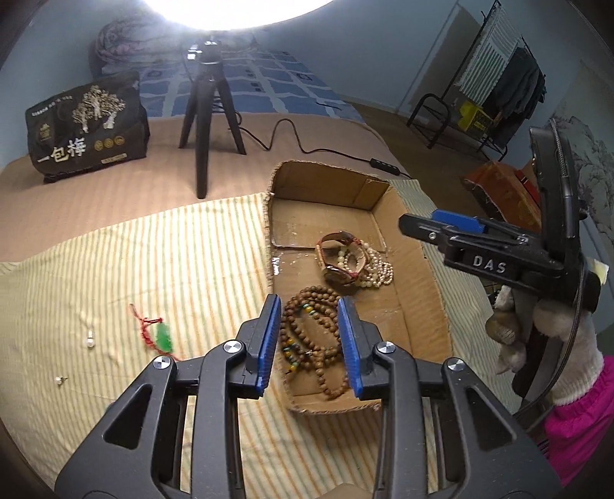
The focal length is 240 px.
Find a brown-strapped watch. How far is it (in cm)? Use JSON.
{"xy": [333, 274], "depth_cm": 24.8}
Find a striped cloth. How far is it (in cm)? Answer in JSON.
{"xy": [192, 265], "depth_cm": 23.2}
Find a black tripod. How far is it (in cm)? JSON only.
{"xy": [210, 78], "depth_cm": 21.5}
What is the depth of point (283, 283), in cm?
24.7
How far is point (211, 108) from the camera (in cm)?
23.9
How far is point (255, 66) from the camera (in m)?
0.739
